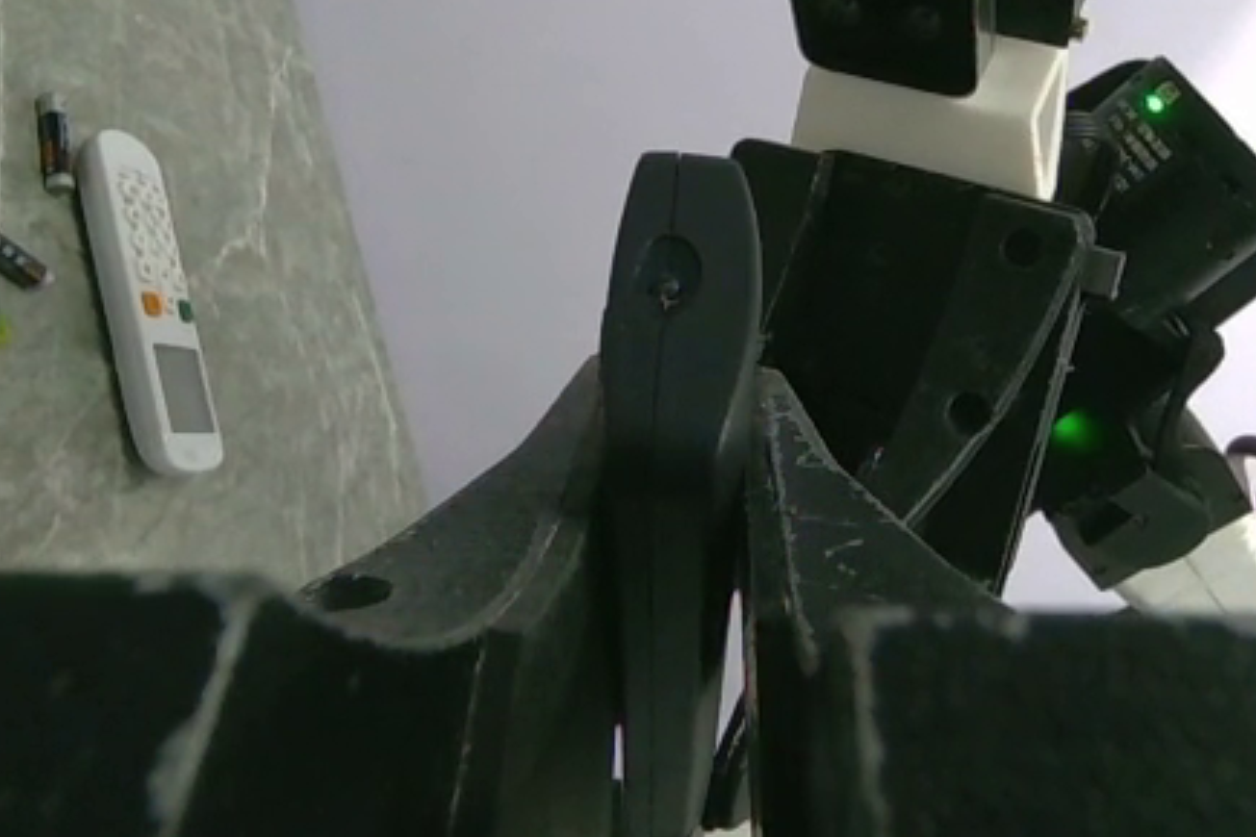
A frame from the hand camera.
the white remote seen at x=119, y=174 longest dimension: 5.6 in
the white remote seen at x=119, y=174 width estimate: 1.3 in
depth at the white remote seen at x=119, y=174: 17.9 in
